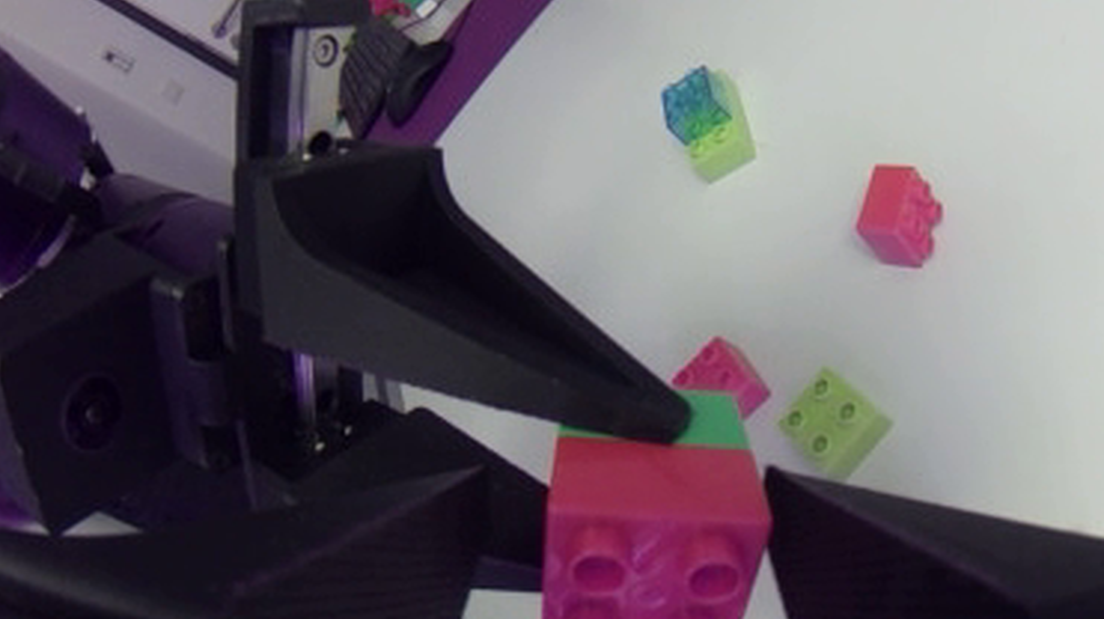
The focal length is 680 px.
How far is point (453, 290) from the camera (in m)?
0.138
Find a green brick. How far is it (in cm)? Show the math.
Pixel: (834, 427)
Endpoints: (807, 454), (861, 394)
Size in pixels = √((861 - 807)² + (454 - 394)²) = 81 px
True size ≈ 3.0 cm
Distance from the camera = focal length · true size / size in pixels = 680 · 3.0 / 81 = 25.2 cm
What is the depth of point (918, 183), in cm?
25.1
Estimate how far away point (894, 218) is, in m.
0.248
